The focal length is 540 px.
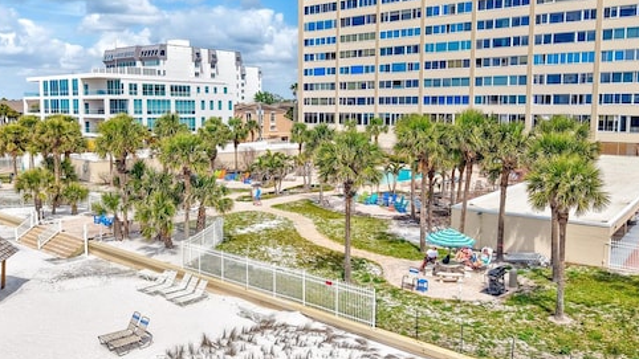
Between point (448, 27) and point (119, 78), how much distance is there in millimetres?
47906

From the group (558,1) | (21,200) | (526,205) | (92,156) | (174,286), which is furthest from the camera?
(558,1)

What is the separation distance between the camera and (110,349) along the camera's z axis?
17.7 m

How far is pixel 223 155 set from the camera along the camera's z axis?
66476 millimetres

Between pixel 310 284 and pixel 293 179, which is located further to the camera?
pixel 293 179

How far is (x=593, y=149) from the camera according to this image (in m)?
27.4

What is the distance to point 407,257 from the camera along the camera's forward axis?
29370mm

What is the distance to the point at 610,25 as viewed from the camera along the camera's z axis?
6576 cm

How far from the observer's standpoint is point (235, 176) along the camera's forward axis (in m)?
59.3

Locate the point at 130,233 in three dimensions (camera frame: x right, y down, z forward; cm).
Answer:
(-1166, 334, 3286)

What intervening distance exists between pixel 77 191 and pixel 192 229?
9247 millimetres

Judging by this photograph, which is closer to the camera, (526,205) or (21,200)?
(526,205)

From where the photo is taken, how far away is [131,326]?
1876 centimetres

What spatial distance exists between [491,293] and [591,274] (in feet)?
20.8

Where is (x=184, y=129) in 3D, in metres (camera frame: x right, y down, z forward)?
(-9.85, -3.69, 38.79)

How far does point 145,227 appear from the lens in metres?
27.7

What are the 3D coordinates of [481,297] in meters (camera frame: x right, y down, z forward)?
(6.88, 5.00, 23.21)

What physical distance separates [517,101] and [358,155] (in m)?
58.3

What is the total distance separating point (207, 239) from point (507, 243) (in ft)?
54.9

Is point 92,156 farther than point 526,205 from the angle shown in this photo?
Yes

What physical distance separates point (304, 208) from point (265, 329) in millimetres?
23504

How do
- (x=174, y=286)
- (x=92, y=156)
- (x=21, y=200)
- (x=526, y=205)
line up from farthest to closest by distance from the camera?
1. (x=92, y=156)
2. (x=21, y=200)
3. (x=526, y=205)
4. (x=174, y=286)

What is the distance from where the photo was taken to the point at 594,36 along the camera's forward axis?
67.1 meters
